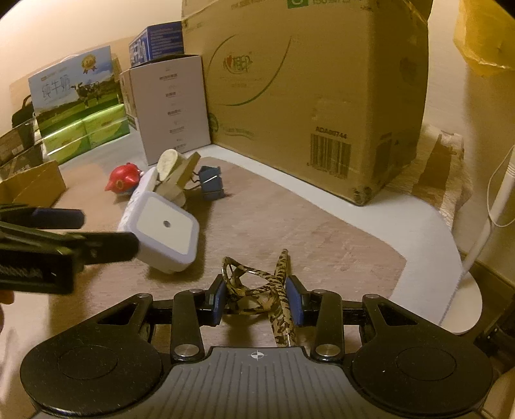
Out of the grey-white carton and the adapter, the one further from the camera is the grey-white carton.
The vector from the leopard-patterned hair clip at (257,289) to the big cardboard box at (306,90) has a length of twenty-two centimetres.
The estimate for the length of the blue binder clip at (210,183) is four centimetres.
